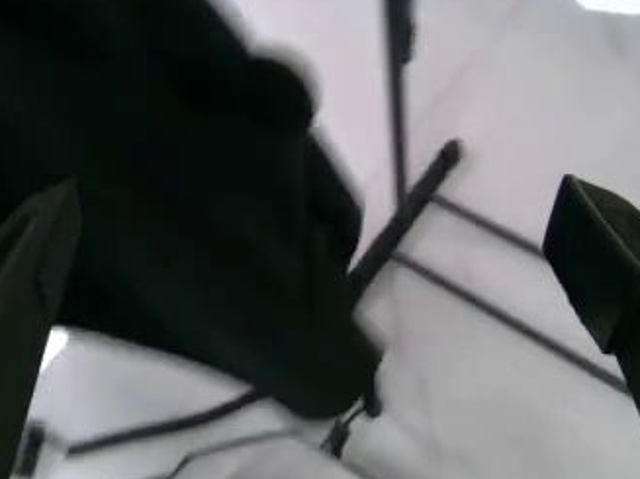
What's the camera depth reading for point (576, 120), in feet? 4.3 feet
the depth at point (302, 10), in feet? 5.0 feet
Let me know the depth of point (457, 77). Answer in feet. 4.6 feet
